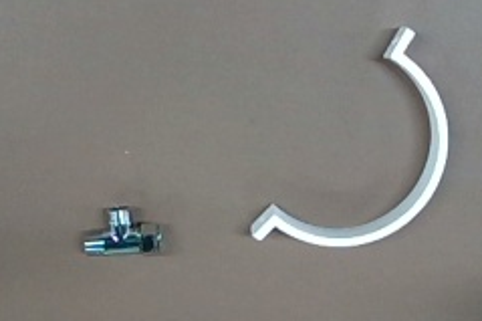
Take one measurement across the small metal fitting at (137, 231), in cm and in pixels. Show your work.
Actual span ≈ 4.8 cm
Edges: (99, 231), (160, 231)
Span in pixels = 160 − 99 = 61 px
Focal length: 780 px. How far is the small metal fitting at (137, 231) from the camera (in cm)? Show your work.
Depth = focal length × actual span / span in pixels = 780 × 4.8 / 61 = 61.4 cm
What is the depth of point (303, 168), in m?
0.608
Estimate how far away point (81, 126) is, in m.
0.606
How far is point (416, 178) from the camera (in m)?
0.607
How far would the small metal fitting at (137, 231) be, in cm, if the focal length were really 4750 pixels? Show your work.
Depth = focal length × actual span / span in pixels = 4750 × 4.8 / 61 = 373.8 cm
